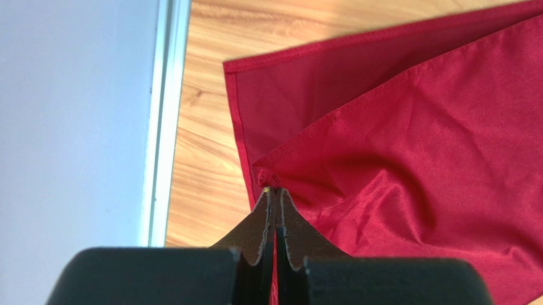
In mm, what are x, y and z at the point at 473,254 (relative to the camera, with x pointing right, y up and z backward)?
(170, -86, -235)

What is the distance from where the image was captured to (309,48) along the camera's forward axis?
0.757ft

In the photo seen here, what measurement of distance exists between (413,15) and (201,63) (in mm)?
172

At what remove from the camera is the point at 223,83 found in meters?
0.256

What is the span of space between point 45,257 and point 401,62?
0.472 metres

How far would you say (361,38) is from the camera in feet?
0.721

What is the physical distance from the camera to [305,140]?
0.233m

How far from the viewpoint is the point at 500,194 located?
0.222 metres

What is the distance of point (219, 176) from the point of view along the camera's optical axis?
0.931 ft

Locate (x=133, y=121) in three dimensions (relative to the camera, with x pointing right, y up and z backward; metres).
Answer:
(-0.136, 0.030, -0.288)

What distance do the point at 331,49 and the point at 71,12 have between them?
23.9 centimetres

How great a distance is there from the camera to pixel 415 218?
0.238 metres

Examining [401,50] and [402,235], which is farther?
[402,235]

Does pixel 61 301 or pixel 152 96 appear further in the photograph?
pixel 152 96

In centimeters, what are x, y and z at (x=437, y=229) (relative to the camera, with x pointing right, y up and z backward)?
(14.0, -6.5, -23.8)

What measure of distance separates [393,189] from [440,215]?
0.046 meters

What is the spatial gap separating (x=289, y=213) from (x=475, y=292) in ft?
0.252

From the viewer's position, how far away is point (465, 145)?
0.720ft

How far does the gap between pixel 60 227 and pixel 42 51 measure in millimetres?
204

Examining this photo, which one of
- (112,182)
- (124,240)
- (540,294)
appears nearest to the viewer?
(540,294)

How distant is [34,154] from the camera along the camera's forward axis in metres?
0.330

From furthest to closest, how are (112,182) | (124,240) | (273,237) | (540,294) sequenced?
(124,240) > (112,182) > (540,294) > (273,237)

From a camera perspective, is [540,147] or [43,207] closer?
[540,147]
